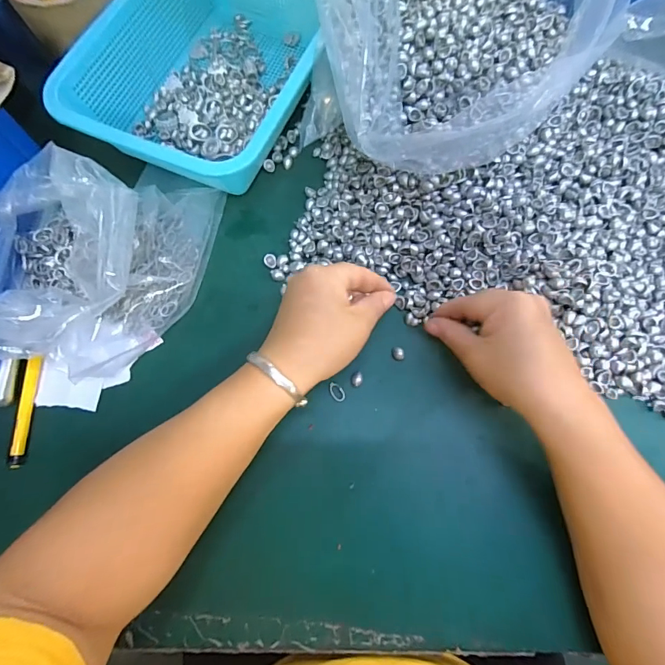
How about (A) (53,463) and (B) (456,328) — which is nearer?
(B) (456,328)

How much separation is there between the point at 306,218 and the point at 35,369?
261 millimetres

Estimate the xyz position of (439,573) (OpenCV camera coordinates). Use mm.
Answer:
(78, 173, 287)

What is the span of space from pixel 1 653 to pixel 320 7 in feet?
1.446

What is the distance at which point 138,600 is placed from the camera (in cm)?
24.7

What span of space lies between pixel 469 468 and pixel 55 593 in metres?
0.269

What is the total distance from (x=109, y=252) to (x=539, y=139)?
0.377m

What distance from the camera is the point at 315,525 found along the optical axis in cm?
30.0

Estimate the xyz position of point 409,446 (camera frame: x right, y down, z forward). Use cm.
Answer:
(6.2, 9.0, 31.6)

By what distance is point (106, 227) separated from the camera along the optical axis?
11.29 inches

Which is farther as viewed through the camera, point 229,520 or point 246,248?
point 246,248

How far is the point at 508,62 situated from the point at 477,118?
0.228 ft

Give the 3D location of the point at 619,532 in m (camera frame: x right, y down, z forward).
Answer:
(0.167, 0.116, 0.228)

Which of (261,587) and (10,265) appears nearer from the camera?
(261,587)

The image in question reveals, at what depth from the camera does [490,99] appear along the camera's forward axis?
1.067 feet

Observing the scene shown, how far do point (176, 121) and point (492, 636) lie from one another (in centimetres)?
51.1

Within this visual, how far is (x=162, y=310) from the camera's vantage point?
0.345 meters

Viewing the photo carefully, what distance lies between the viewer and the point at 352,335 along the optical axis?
0.272 m

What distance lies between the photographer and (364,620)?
0.282 m

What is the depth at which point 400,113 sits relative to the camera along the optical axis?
32.3 centimetres

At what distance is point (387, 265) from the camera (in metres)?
0.347
